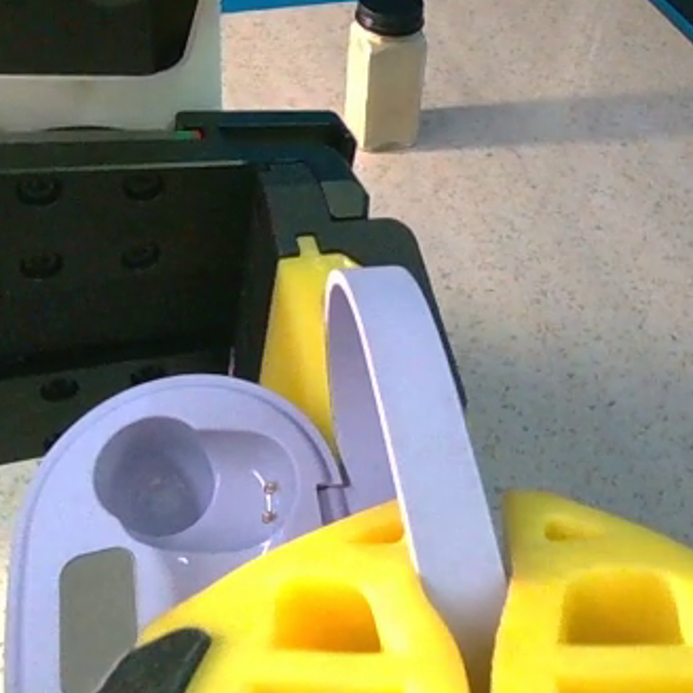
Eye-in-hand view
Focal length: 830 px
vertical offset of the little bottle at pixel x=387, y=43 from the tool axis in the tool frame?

Down: 5.1 centimeters

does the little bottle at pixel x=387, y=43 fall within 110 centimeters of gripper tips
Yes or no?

Yes

